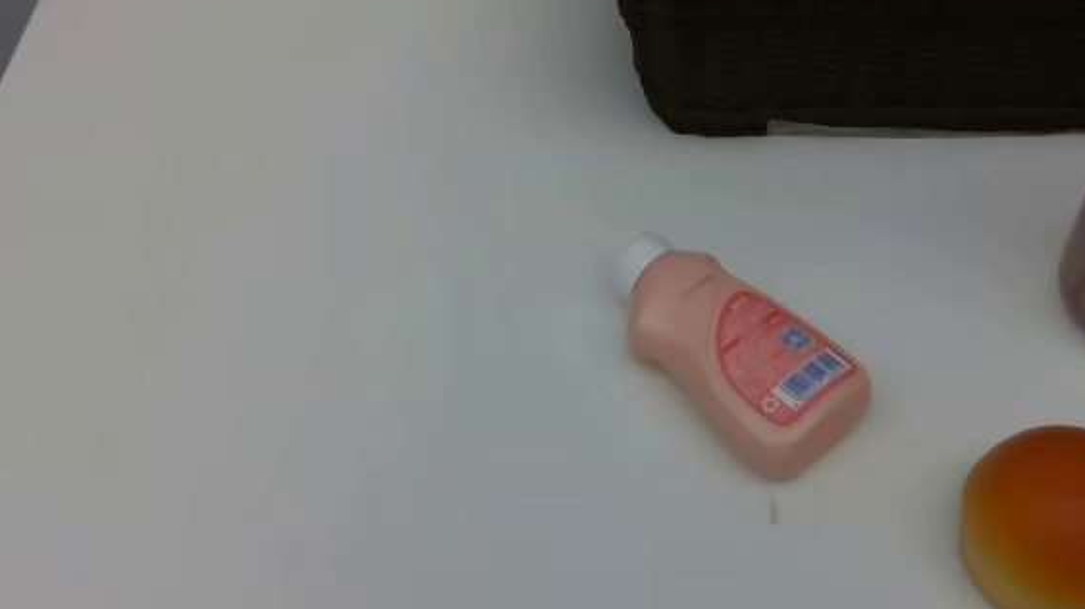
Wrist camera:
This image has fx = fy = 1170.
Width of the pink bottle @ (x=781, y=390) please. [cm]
about 5 centimeters
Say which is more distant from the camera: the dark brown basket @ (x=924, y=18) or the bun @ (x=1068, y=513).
the dark brown basket
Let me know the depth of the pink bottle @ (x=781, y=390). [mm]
about 406 millimeters
